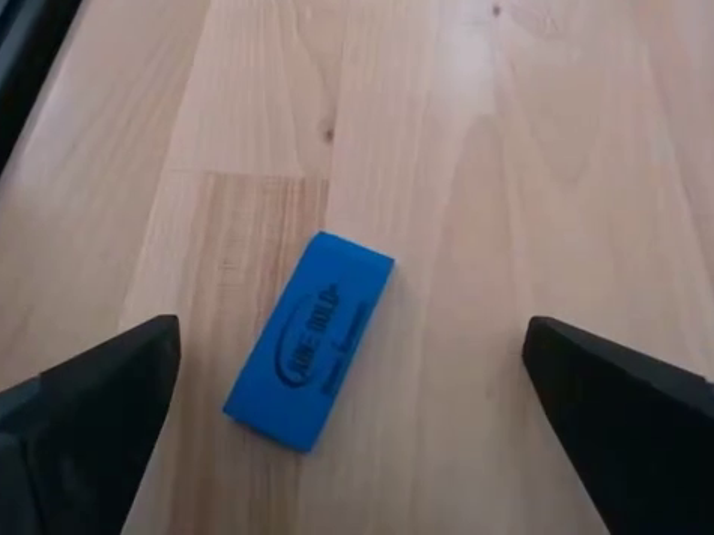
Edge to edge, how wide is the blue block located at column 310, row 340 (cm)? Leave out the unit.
2

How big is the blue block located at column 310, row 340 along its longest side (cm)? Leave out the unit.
4

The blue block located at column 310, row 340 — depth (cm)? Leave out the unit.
10

